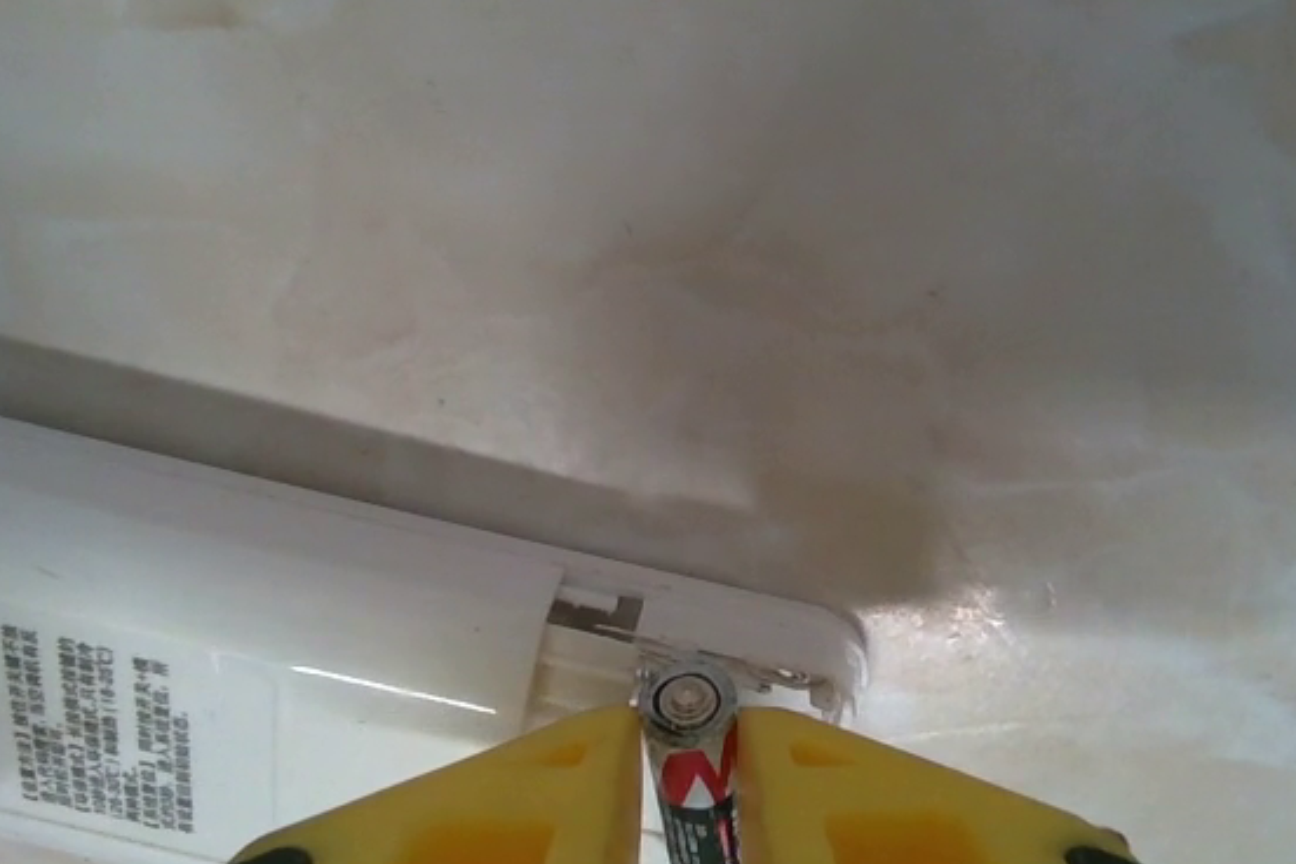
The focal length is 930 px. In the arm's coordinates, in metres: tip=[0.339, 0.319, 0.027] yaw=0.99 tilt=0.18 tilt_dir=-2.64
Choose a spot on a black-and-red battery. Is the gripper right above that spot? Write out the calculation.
Black-and-red battery: pixel (703, 827)
Going straight down, the gripper lands at: (692, 750)
Error right in the picture ≈ 0.002 m
Error up in the picture ≈ -0.010 m
Picture right, in the arm's axes = (cos(yaw), sin(yaw)) = (cos(0.99), sin(0.99)) = (0.549, 0.836)
Picture up, in the arm's axes = (-sin(yaw), cos(yaw)) = (-0.836, 0.549)
Move = error right * picture right + error up * picture up = 0.002 * (0.549, 0.836) + (-0.010) * (-0.836, 0.549) = (0.009, -0.004) m
Goal = tip + move = (0.339, 0.319) + (0.009, -0.004) = (0.348, 0.315) m
Length of the move = sqrt(0.009^2 + (-0.004)^2) = 0.010 m
Lined up (within 0.02 m)? 0.010 < 0.02, so yes
